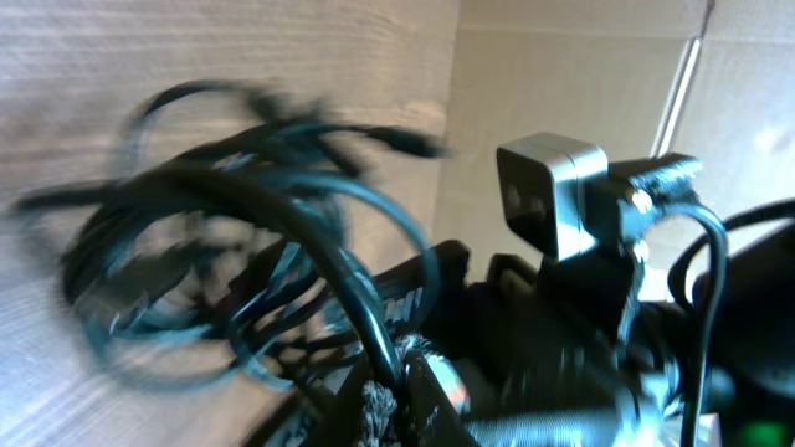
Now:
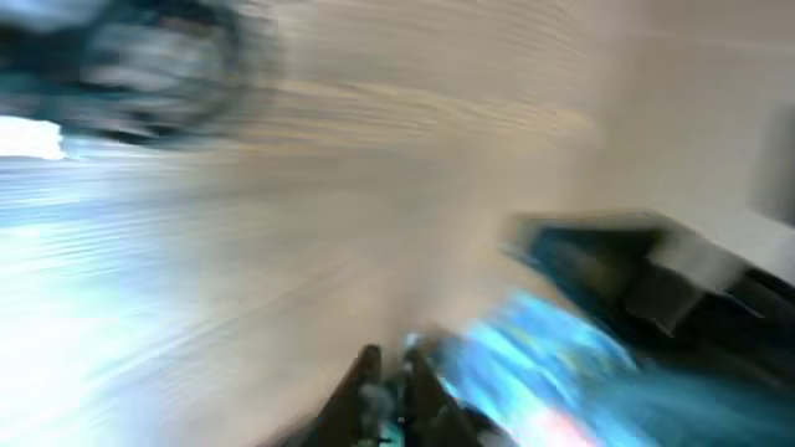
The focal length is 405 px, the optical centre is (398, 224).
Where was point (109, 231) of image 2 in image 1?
out of view
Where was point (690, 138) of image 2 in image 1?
[518, 108]
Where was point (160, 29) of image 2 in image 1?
out of view
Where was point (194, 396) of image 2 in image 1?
out of view
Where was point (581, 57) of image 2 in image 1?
[409, 53]
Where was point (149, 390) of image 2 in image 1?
out of view
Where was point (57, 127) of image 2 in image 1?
out of view
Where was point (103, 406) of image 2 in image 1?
out of view
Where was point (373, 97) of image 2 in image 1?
[195, 132]
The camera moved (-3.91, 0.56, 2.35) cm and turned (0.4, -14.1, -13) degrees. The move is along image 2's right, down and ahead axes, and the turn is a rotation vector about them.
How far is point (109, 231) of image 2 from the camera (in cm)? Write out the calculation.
In image 1: out of view, so can't triangulate
Estimated depth ≈ 22.0 cm
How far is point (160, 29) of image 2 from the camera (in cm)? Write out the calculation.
In image 1: out of view, so can't triangulate
Estimated depth ≈ 20.0 cm
